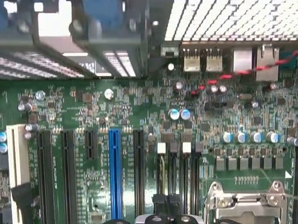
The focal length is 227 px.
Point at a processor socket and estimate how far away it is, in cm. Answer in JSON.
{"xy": [246, 205], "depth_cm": 19.9}
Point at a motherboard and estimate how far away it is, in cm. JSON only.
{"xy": [86, 99], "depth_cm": 19.3}
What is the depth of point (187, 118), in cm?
18.9
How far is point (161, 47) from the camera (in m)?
0.166
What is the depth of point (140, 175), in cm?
19.7
